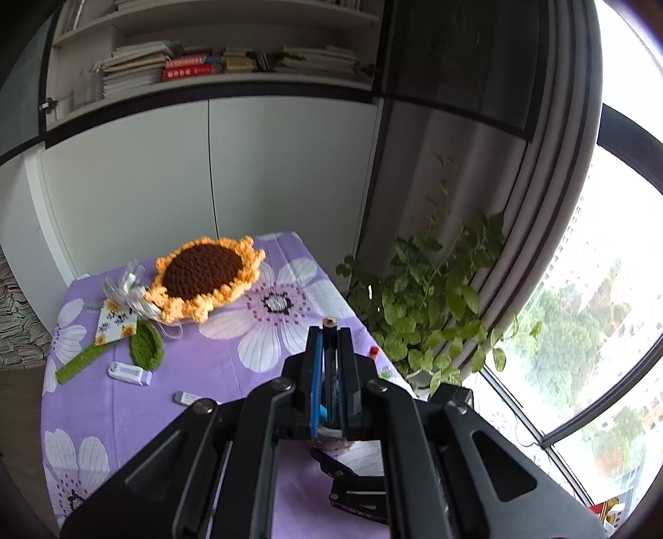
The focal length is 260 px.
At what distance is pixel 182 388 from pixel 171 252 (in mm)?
528

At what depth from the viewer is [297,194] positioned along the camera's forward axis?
76.7cm

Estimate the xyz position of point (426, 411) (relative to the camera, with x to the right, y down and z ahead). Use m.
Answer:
(0.030, 0.045, 0.069)

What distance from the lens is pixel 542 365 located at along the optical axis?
800 mm

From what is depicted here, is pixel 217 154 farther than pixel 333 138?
No

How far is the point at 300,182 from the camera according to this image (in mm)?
747

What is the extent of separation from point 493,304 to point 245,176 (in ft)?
2.582

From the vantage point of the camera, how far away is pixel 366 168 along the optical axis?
0.831 metres

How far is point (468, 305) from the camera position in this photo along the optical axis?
0.559 m

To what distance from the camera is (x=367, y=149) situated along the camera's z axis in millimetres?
783

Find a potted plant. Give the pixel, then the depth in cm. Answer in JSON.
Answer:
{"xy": [431, 307], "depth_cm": 63.4}

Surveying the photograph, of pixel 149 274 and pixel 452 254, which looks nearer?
pixel 149 274

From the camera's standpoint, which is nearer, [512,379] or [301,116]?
[301,116]

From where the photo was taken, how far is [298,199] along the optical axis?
0.779 metres

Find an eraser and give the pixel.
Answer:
(187, 399)

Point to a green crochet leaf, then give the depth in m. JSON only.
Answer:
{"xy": [146, 345], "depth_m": 0.282}

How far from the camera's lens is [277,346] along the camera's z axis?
34.4cm

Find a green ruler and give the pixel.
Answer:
(83, 365)

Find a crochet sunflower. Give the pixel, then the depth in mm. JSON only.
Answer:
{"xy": [203, 278], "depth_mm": 330}

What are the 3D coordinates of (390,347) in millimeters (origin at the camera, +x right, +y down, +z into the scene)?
(145, 194, 619)

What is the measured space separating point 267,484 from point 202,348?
333 mm

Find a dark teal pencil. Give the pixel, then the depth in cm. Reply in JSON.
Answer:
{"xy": [330, 328], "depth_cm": 12.1}

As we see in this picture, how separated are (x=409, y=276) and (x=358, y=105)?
1.762ft
